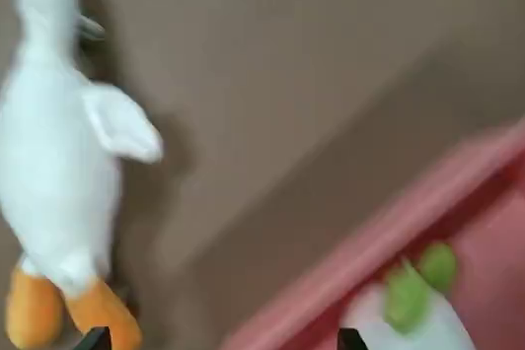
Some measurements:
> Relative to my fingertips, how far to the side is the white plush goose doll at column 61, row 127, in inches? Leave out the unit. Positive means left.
5.3
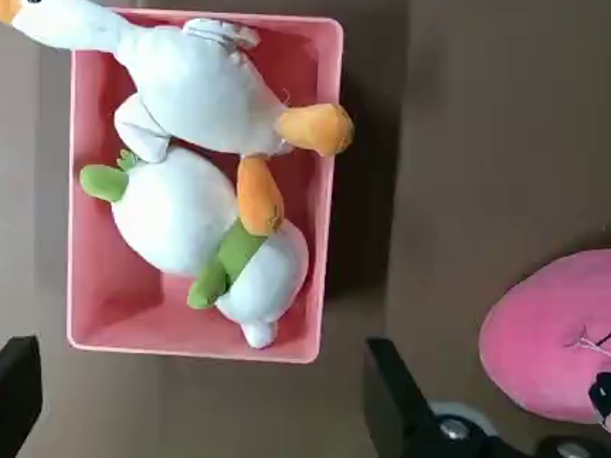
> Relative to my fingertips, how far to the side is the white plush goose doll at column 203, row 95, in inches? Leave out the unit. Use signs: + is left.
0.8
